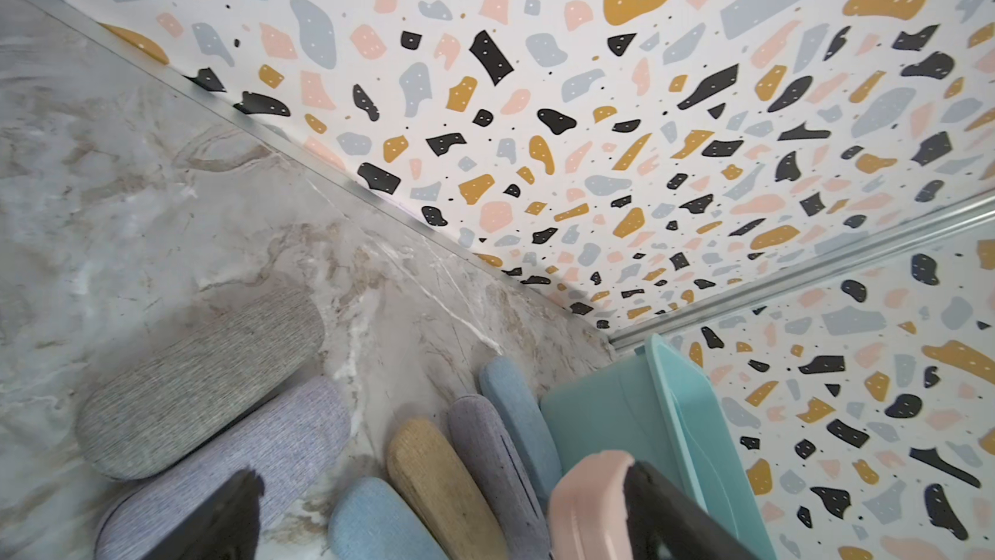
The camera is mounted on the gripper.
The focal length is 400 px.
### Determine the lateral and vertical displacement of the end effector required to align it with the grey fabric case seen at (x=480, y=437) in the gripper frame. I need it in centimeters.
Move 3.8 cm to the right and 22.3 cm down.

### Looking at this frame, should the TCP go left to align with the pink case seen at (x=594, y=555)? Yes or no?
No

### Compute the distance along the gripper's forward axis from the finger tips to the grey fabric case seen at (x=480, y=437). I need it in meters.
Roughly 0.205 m ahead of the tips.

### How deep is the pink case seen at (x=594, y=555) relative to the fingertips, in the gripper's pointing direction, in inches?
Around 1.6 in forward.

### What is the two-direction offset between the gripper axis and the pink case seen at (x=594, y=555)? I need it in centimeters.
The in-plane displacement from the gripper axis to the pink case seen at (x=594, y=555) amounts to 6.9 cm to the right and 10.1 cm down.

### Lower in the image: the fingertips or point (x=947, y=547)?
Point (x=947, y=547) is lower in the image.

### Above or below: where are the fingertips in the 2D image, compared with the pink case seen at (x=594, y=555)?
In the 2D image, the fingertips are above the pink case seen at (x=594, y=555).

